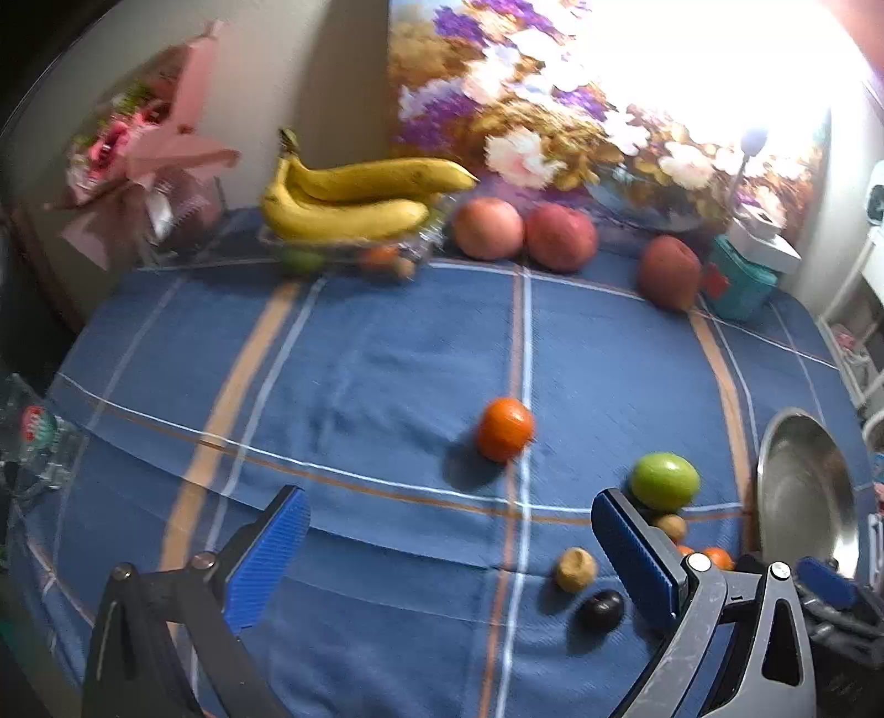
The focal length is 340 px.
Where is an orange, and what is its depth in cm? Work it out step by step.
Position in the image: (504, 432)
Edges: (482, 453), (524, 406)
Size in the image = √((524 - 482)² + (453 - 406)²) = 63 px
Physical size ≈ 3.8 cm
Depth = focal length × physical size / size in the image = 340 × 3.8 / 63 = 20.5 cm
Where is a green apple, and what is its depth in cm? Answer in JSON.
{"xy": [664, 482], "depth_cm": 17.5}
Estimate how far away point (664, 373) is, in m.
0.254
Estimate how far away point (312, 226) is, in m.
0.264
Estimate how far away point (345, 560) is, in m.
0.176
